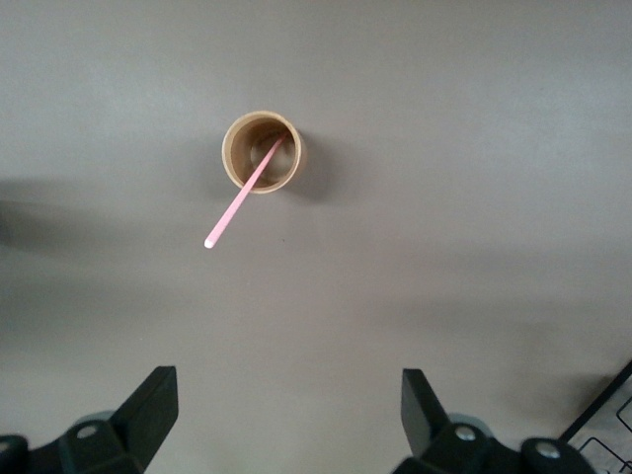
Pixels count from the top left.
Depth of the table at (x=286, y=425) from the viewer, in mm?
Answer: 592 millimetres.
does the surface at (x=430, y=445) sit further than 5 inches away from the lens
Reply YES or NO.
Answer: NO.
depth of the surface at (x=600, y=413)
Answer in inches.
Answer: 22.5 inches.
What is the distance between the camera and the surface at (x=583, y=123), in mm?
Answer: 490 millimetres.
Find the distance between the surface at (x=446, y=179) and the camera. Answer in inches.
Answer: 20.1 inches.
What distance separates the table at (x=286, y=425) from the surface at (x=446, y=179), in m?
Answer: 0.438 metres.
